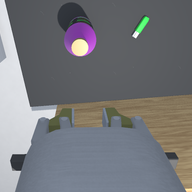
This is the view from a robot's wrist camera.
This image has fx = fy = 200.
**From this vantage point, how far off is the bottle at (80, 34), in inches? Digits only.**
14.5

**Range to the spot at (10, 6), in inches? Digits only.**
19.0

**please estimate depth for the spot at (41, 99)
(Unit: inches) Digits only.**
24.0

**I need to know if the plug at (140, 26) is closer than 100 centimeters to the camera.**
yes

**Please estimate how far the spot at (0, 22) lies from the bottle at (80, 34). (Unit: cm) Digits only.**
99.4

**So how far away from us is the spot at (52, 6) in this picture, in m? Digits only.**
0.491

